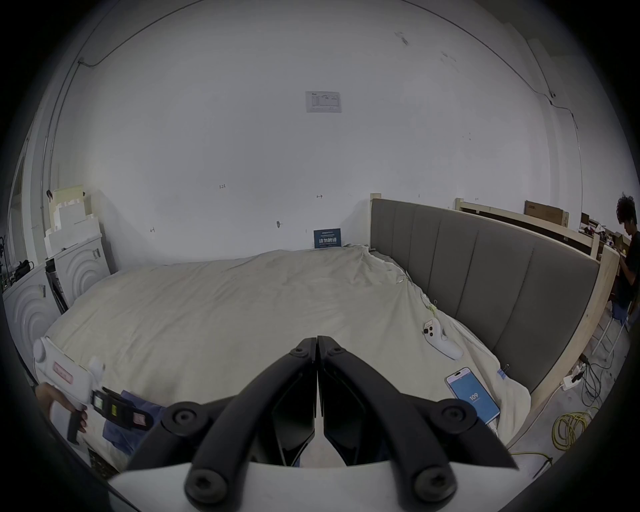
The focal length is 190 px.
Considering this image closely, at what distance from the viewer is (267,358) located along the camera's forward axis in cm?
40.9

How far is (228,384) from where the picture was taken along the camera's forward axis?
0.328 meters

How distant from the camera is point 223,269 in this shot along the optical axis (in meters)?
0.946

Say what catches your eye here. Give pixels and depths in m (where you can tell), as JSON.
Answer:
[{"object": "phone", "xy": [473, 394]}, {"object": "headboard", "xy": [484, 276], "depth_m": 0.346}]

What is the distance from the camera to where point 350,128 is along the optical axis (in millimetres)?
1021

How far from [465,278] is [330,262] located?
62.7cm

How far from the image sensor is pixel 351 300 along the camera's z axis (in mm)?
615

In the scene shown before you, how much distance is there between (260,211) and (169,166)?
759 mm

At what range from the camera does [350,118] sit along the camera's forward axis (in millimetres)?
996

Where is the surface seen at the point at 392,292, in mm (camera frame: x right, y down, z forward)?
(252, 125, 623)

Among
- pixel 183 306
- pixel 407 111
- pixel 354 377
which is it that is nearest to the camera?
pixel 354 377

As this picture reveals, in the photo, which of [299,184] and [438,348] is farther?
[299,184]

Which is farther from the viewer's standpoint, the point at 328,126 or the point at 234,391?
the point at 328,126

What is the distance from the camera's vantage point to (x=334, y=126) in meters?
1.005

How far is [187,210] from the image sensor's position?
3.423 feet

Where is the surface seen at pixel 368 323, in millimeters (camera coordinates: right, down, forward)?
(136, 187, 499)

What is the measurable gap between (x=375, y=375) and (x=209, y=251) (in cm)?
133.9

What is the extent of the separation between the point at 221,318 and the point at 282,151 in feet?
3.183
